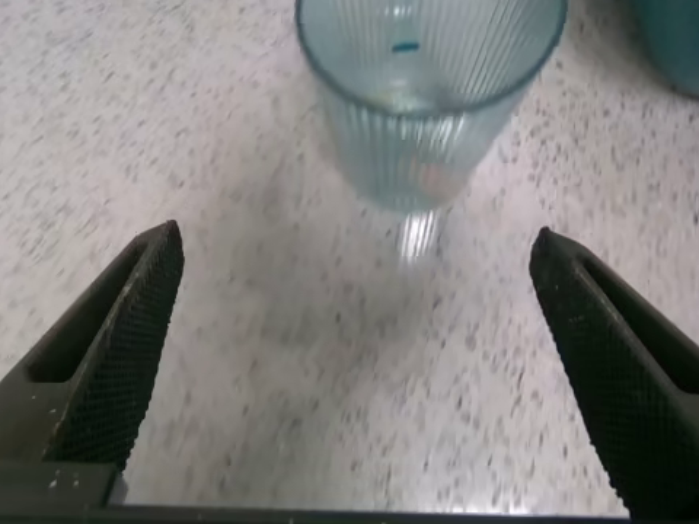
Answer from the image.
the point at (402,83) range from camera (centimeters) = 26
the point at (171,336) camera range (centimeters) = 24
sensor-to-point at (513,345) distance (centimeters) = 23
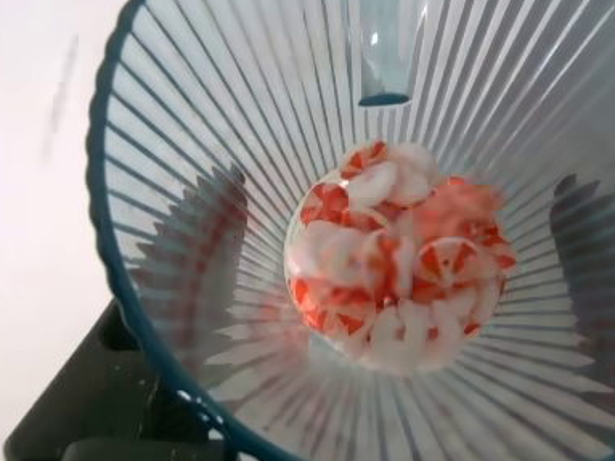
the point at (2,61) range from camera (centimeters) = 37
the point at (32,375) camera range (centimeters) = 34
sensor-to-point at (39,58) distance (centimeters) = 36
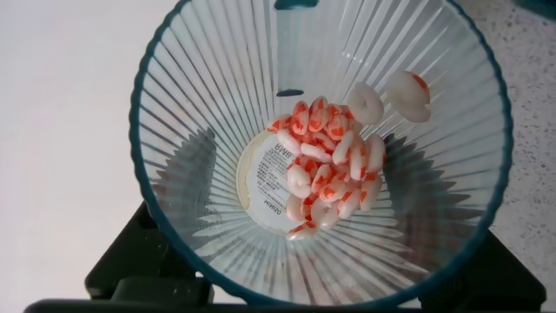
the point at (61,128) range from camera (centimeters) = 31
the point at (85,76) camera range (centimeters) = 30
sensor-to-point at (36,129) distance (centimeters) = 32
